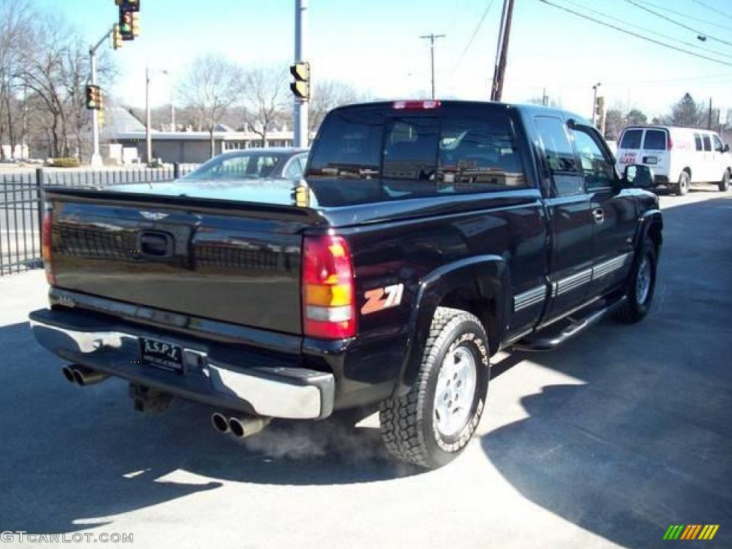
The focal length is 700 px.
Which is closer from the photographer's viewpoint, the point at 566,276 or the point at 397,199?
the point at 397,199

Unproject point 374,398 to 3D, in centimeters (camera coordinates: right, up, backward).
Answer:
(4, -58, -327)

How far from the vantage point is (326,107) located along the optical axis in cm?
7688

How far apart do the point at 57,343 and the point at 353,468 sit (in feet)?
5.68

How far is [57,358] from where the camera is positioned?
5.58 metres

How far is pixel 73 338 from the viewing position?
3.64 m

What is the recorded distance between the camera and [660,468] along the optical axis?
3.87 m

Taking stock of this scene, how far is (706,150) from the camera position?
81.8 feet

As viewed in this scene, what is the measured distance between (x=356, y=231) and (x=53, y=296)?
199 cm

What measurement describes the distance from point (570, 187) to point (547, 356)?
5.01 feet

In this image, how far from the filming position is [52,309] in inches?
159

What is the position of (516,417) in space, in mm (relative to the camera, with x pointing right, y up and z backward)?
(978, -930, -4568)

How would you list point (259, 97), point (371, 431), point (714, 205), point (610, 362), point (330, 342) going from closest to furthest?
point (330, 342) < point (371, 431) < point (610, 362) < point (714, 205) < point (259, 97)

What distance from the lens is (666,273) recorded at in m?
9.80

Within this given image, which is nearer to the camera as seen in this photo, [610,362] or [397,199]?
[397,199]

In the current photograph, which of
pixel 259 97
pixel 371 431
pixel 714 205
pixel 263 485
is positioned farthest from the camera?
pixel 259 97

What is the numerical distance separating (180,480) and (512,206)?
2455 millimetres

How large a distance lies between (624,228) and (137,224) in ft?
14.1

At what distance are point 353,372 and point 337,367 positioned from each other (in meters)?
0.11

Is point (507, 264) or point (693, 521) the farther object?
point (507, 264)

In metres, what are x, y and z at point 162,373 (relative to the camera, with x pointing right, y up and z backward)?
(-0.98, -0.47, -3.36)

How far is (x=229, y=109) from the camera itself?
3058 inches

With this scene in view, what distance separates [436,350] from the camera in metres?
3.55
